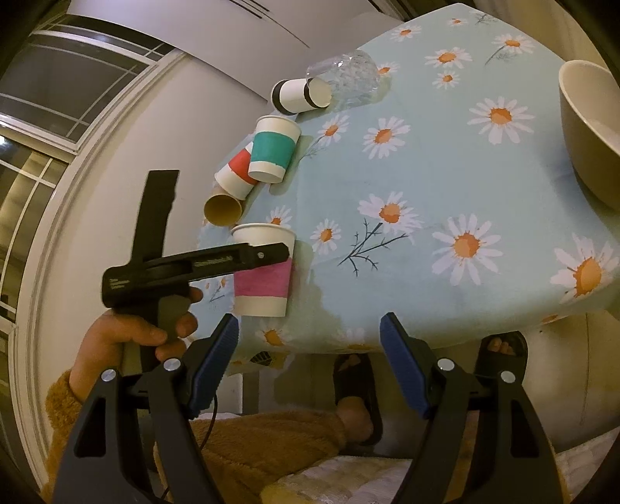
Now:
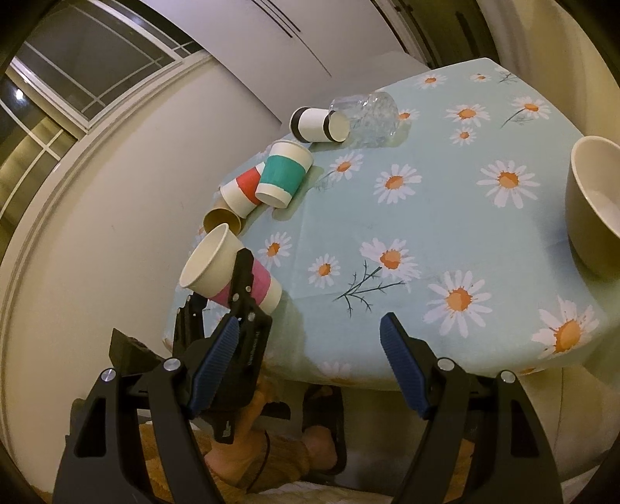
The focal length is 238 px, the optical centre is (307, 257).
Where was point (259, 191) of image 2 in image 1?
[251, 170]
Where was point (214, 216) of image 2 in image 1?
[212, 203]
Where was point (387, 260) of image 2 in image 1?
[387, 215]
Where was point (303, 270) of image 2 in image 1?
[305, 240]
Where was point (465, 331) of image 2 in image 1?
[478, 278]
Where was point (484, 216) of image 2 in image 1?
[481, 155]
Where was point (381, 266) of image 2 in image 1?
[381, 222]
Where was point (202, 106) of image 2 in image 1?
[185, 102]
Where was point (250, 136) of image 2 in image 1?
[240, 121]
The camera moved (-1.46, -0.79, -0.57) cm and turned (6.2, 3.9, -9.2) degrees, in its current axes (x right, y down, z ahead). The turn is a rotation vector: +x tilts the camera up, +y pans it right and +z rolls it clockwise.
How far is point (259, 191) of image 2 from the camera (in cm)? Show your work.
Same point in image 1: (251, 170)
Lens distortion: too large to triangulate
Estimated depth ≈ 33.5 cm
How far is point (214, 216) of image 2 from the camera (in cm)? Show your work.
Same point in image 1: (212, 203)
Lens distortion: too large to triangulate
Estimated depth ≈ 40.8 cm
